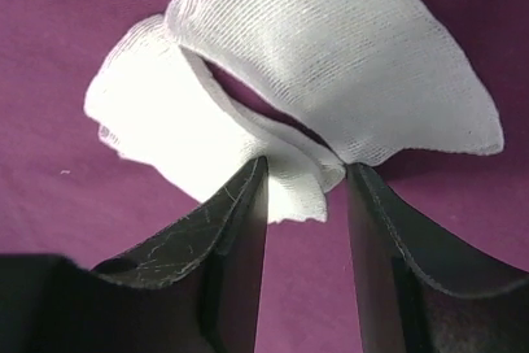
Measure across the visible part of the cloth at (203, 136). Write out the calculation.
Physical size ≈ 7.9 cm
Endpoints: (107, 59), (307, 219)
Apparent size = √((307 - 107)² + (219 - 59)²) = 256 px
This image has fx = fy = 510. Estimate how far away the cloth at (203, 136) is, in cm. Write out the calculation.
Distance from the camera = focal length · physical size / apparent size = 510 · 7.9 / 256 = 15.7 cm
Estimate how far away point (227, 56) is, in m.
0.119
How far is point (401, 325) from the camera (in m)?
0.065
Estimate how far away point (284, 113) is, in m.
0.136
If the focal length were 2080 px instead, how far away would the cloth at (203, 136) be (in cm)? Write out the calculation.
Distance from the camera = focal length · physical size / apparent size = 2080 · 7.9 / 256 = 64.2 cm
